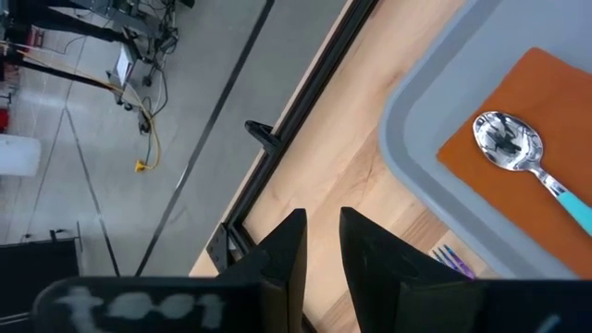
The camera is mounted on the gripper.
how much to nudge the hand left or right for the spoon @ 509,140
15.5 centimetres to the right

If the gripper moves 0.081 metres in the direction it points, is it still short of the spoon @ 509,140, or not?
Yes

